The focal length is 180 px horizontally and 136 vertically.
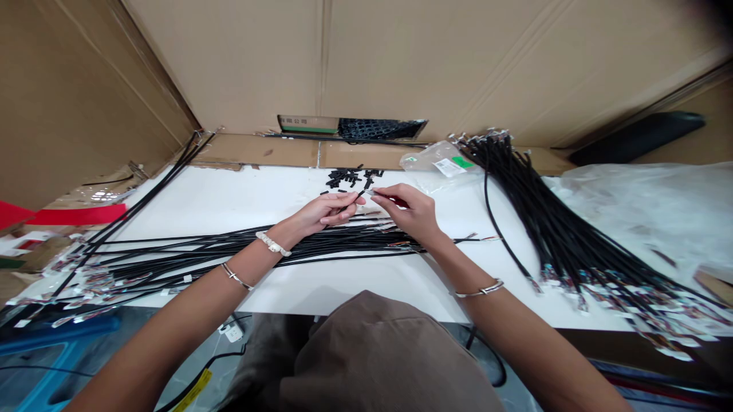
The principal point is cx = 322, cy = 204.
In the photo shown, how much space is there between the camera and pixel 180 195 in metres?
0.37

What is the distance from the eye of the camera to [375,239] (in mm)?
301

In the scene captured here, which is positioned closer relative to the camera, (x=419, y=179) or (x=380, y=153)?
(x=419, y=179)

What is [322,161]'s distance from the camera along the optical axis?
1.530 ft

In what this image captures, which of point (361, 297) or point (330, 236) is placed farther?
point (330, 236)

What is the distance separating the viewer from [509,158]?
1.410 ft

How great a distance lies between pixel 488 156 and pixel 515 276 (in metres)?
0.36

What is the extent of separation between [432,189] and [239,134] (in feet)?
1.82

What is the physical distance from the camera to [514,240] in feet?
1.07

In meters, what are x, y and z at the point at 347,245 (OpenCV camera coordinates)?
(0.040, 0.088, 0.292)

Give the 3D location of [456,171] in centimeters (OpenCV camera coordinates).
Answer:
(31.7, -10.4, 42.6)

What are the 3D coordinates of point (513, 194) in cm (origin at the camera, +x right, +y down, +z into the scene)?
(41.5, -3.0, 39.0)

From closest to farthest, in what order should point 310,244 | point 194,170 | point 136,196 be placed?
1. point 310,244
2. point 136,196
3. point 194,170

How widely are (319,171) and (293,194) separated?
112mm

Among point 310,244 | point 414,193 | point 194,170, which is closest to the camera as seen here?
point 414,193

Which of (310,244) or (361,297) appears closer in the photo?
(361,297)

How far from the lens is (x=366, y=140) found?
1.771 ft

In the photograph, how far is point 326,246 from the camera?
0.29 metres

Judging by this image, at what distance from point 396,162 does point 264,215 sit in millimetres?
371

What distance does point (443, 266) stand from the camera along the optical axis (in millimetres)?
253

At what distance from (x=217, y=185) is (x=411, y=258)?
1.394 feet

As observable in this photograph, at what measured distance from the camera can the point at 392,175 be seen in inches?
17.31

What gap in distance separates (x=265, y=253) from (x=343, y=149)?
423mm
